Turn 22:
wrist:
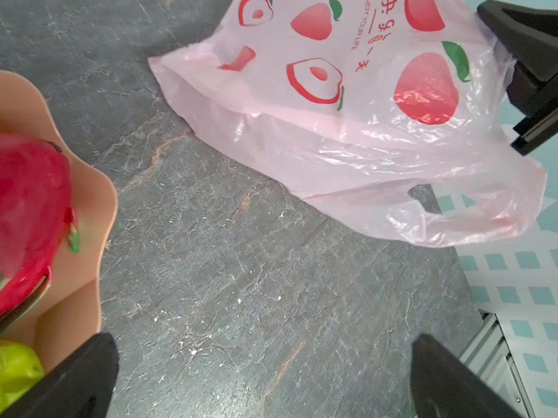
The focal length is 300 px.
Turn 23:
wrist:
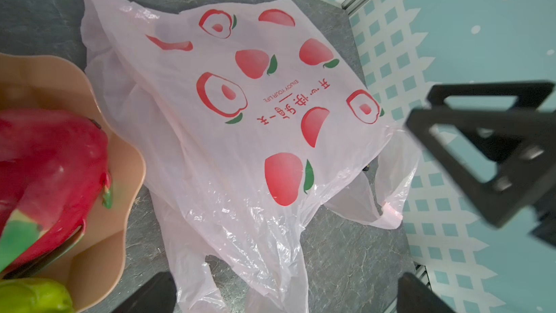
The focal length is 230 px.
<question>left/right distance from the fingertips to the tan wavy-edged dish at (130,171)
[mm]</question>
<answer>About 142 mm left, I think.</answer>
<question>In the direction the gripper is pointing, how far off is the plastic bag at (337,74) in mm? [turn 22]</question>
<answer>Estimated 208 mm.</answer>
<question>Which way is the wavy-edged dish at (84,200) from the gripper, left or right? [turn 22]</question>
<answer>For the wavy-edged dish at (84,200), it's left.</answer>
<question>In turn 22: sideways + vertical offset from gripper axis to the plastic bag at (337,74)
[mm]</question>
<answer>The offset is 69 mm right and 48 mm up.</answer>
